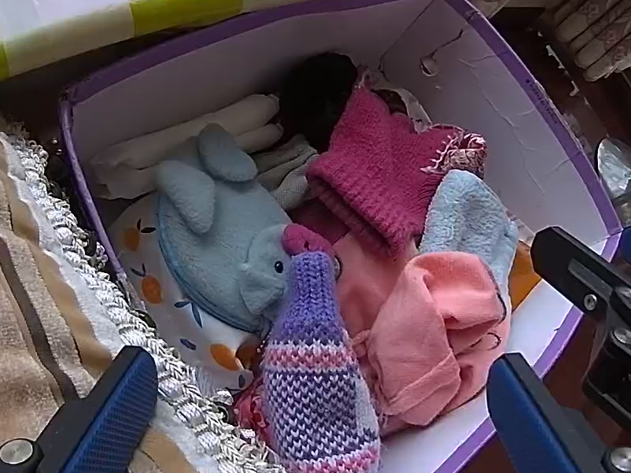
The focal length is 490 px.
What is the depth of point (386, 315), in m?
0.275
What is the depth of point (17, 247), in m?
0.113
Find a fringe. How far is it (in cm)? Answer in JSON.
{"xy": [234, 455], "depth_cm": 11.0}
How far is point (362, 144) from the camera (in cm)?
31.0
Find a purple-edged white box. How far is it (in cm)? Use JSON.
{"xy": [495, 72], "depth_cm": 36.2}
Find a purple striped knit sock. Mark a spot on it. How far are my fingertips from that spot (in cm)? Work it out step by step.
Where the fingertips would meet: pixel (319, 347), depth: about 13.1 cm
Purple striped knit sock: pixel (322, 403), depth: about 20.1 cm
Forward = object depth - fingertip depth = 20.1 - 13.1 = 7.0 cm
Right of the fingertips: about 0.1 cm
Down from the fingertips: about 4.4 cm
Distance = sqrt(forward^2 + right^2 + down^2) = sqrt(7.0^2 + 0.1^2 + 4.4^2) = 8.3 cm
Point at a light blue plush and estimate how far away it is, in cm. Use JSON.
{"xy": [219, 230], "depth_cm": 24.9}
